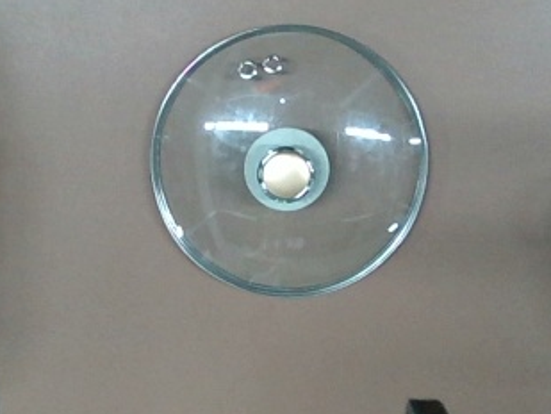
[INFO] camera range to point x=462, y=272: 24.7 inches
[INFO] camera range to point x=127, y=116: 23.6 inches
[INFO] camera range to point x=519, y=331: 25.2 inches
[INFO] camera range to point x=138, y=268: 24.8 inches
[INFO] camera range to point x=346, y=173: 24.0 inches
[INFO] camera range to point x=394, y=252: 24.6 inches
